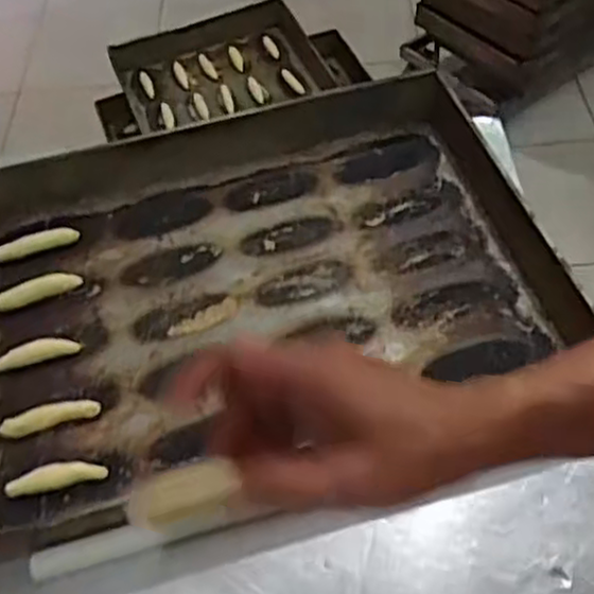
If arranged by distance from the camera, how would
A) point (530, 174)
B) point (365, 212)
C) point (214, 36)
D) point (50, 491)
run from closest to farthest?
point (50, 491) → point (365, 212) → point (214, 36) → point (530, 174)

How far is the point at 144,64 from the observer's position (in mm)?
1476

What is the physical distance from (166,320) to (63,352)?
0.299 feet

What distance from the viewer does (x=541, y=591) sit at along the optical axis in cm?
53.7

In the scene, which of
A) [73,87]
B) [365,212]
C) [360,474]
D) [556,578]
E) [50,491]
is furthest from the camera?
[73,87]

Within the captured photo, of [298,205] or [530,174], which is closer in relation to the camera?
[298,205]

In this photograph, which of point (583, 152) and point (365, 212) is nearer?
point (365, 212)

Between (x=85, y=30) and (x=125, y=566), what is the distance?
1.644m

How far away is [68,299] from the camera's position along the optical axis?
0.708 metres

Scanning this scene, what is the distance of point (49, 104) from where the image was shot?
7.102 feet

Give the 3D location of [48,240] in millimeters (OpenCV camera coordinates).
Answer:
(-238, -54, 742)

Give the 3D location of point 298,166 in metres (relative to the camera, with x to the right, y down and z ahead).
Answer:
(0.002, -0.133, 0.788)

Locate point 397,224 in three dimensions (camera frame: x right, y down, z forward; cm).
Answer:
(9.4, -6.9, 73.6)

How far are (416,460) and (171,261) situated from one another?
1.330 feet

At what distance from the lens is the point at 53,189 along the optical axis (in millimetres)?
763

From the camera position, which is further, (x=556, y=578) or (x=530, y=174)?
(x=530, y=174)

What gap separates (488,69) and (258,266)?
1398 mm

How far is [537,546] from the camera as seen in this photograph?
0.555m

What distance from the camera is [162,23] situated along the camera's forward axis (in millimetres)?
2718

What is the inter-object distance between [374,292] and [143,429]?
0.231 m

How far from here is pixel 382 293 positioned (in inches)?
27.13

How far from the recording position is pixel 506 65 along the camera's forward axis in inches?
71.41

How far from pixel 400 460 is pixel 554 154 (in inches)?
64.59
